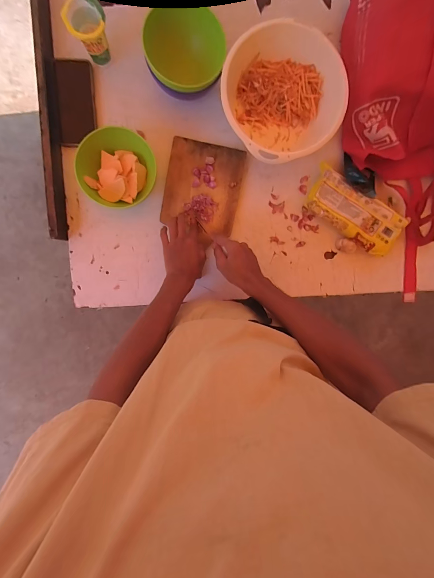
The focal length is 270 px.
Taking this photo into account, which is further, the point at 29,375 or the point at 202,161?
the point at 29,375

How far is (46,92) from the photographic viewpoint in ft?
1.763

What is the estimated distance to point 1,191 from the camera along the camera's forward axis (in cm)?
125.3

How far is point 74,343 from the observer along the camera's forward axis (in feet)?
4.471

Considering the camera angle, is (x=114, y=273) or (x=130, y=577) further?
(x=114, y=273)

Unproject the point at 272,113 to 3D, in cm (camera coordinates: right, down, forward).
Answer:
(12.4, -38.8, 59.6)

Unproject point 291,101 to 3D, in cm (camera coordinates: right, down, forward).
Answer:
(15.8, -39.8, 57.1)

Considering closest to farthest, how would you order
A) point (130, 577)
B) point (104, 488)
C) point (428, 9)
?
point (130, 577) → point (104, 488) → point (428, 9)

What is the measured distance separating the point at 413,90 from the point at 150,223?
59.1 cm

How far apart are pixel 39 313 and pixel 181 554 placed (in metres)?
1.445

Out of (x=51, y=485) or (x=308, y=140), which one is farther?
(x=308, y=140)

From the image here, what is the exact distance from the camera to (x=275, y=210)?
2.052ft

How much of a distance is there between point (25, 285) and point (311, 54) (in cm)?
142.4

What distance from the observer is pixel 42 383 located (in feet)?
4.413

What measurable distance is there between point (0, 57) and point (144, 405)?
5.833 ft

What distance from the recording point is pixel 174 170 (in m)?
0.590

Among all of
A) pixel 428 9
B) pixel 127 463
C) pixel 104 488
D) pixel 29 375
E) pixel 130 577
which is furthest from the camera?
pixel 29 375

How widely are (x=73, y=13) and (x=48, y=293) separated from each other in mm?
1143

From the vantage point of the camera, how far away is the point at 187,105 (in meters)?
0.581

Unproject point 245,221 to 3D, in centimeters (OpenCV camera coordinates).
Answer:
(6.7, -15.6, 62.6)

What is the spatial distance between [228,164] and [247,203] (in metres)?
0.095

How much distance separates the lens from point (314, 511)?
165mm

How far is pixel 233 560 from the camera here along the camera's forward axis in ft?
0.460
